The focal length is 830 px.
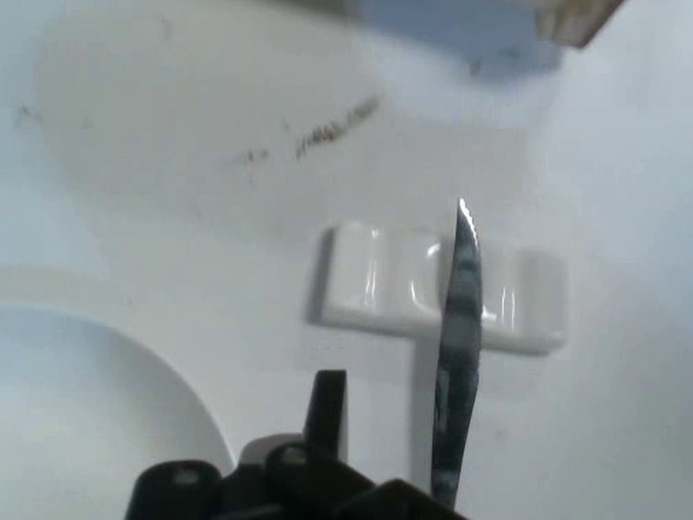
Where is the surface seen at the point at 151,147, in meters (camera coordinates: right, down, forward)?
(-0.084, -0.048, 0.361)

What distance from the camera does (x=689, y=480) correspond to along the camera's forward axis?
13.71 inches

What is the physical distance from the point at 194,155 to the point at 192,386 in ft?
0.344

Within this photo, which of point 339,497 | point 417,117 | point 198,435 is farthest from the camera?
point 417,117

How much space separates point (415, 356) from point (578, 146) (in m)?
0.128

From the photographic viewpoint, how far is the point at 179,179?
358 mm

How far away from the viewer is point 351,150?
371 mm

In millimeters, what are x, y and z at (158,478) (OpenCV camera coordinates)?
(-27, 31, 121)

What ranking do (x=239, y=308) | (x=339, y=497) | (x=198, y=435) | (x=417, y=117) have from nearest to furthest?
(x=339, y=497) → (x=198, y=435) → (x=239, y=308) → (x=417, y=117)

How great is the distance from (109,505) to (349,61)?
215 mm

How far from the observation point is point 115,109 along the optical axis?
14.31 inches

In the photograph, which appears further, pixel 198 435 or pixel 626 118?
pixel 626 118

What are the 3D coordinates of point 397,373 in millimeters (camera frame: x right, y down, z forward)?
(21, 48, 346)

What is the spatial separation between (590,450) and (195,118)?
8.71 inches

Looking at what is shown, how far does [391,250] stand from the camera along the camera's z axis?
34.5cm

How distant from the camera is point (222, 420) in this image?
33.3cm

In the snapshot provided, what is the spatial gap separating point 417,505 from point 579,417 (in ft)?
0.851

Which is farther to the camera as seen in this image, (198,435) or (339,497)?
(198,435)

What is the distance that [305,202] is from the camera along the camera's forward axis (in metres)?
0.362

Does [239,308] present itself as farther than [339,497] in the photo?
Yes

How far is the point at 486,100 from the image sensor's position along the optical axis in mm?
386

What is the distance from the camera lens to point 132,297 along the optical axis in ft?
1.124

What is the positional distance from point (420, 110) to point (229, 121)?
0.284ft
